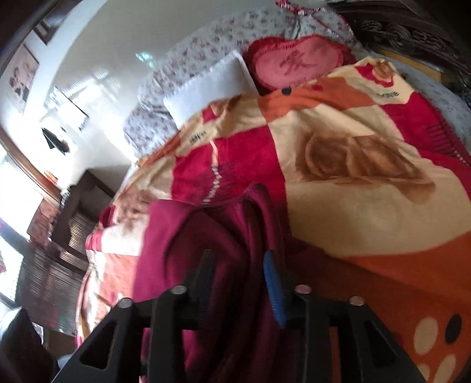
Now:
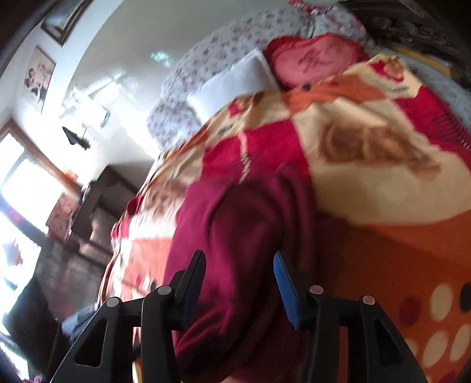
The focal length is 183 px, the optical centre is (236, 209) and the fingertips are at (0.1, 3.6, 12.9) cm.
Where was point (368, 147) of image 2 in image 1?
[353, 160]
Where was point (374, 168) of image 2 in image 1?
[359, 187]
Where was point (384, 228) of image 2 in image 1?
[368, 258]
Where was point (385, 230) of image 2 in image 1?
[369, 261]
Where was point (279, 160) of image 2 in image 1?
[252, 173]
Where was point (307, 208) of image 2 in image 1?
[274, 238]
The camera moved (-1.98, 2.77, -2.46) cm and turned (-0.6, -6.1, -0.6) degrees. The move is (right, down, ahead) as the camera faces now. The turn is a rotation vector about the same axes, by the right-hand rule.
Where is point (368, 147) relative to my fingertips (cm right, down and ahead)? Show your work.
Same point in image 1: (353, 160)
Lens distortion: too large to triangulate
Depth by eye: about 22.3 cm
Right of the camera: about 21.3 cm
Down from the camera: about -9.9 cm
Offset = (right, down, depth) - fingertips = (21.3, -9.9, 22.3) - (0.1, 3.6, 12.9) = (21.2, -13.5, 9.4) cm
Would the fingertips close on that exact spot? no
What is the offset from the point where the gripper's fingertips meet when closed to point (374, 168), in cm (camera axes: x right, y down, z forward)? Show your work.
Same point in image 1: (359, 187)
Lens distortion: too large to triangulate
Depth by eye: about 17.9 cm
Right of the camera: about 17.7 cm
Down from the camera: about -5.2 cm
Offset = (right, down, depth) - fingertips = (17.7, -5.2, 17.9) - (0.1, 3.6, 12.9) = (17.6, -8.8, 5.0) cm
Would the fingertips close on that exact spot? no
